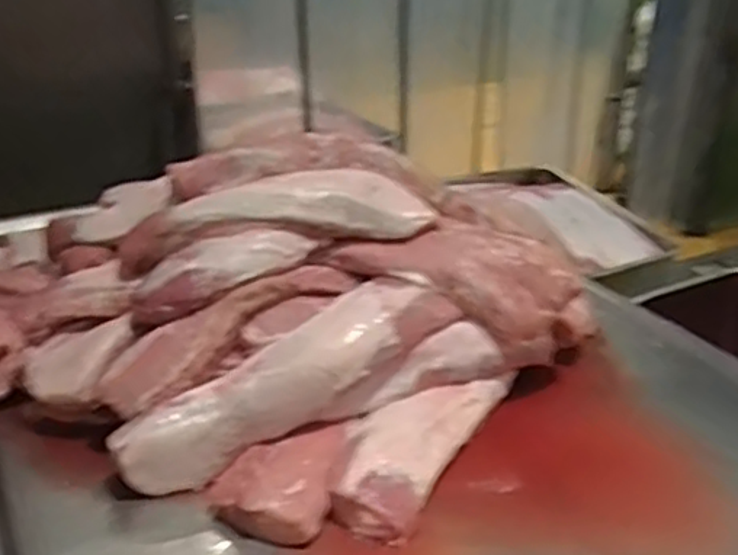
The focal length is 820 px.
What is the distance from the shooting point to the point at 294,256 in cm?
121.8

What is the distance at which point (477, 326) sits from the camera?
1.195m

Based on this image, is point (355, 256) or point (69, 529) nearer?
point (69, 529)

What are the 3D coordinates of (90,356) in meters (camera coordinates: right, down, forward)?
(-0.392, 0.112, 1.152)

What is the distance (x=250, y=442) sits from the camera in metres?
1.068

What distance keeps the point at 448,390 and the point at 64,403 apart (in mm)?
538

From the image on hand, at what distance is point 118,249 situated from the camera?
1.258m

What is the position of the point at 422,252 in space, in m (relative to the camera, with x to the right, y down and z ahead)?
(0.079, -0.038, 1.214)

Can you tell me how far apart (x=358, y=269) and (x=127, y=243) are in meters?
0.355

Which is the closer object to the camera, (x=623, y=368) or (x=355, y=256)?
(x=355, y=256)

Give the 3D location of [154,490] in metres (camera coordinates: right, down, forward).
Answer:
(-0.271, 0.269, 1.033)

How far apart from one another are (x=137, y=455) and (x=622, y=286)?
1325 mm

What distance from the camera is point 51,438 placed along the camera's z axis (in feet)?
3.746

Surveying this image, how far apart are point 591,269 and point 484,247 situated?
92.9 cm

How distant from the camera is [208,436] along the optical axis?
1054mm

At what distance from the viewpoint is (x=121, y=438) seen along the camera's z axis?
40.36 inches

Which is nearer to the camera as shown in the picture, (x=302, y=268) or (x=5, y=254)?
(x=302, y=268)

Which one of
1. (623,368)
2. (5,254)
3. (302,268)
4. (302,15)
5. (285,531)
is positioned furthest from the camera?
(302,15)

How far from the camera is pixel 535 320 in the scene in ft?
4.006

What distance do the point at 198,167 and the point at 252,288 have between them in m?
0.217

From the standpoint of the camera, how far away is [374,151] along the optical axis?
1.323m

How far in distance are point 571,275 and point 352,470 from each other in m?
0.460

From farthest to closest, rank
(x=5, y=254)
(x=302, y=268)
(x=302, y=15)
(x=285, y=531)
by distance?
(x=302, y=15)
(x=5, y=254)
(x=302, y=268)
(x=285, y=531)
